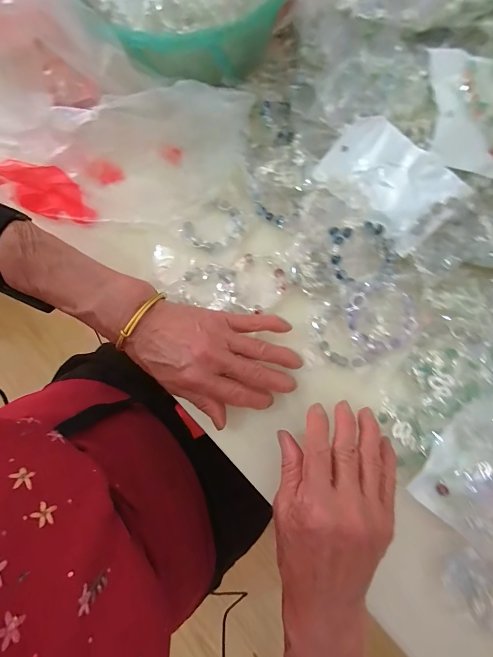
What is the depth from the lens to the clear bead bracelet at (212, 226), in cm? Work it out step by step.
Opposite edges: (192, 246), (239, 209)
Real span across the view ≈ 6.3 cm
Span in the image = √((239 - 192)² + (246 - 209)²) = 60 px
Focal length ≈ 320 px
Depth = focal length × real span / span in the image = 320 × 6.3 / 60 = 33.6 cm
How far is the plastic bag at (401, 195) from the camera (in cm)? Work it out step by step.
Opposite edges: (340, 136), (441, 225)
Real span across the view ≈ 12.5 cm
Span in the image = √((441 - 340)² + (225 - 136)²) = 135 px
Depth = focal length × real span / span in the image = 320 × 12.5 / 135 = 29.6 cm
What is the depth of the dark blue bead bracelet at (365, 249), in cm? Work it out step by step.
Opposite edges: (329, 256), (395, 256)
Real span across the view ≈ 6.2 cm
Span in the image = 395 - 329 = 66 px
Depth = focal length × real span / span in the image = 320 × 6.2 / 66 = 30.1 cm
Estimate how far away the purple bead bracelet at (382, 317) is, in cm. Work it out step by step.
Opposite edges: (369, 286), (368, 362)
Real span across the view ≈ 6.9 cm
Span in the image = √((369 - 368)² + (362 - 286)²) = 76 px
Depth = focal length × real span / span in the image = 320 × 6.9 / 76 = 29.1 cm
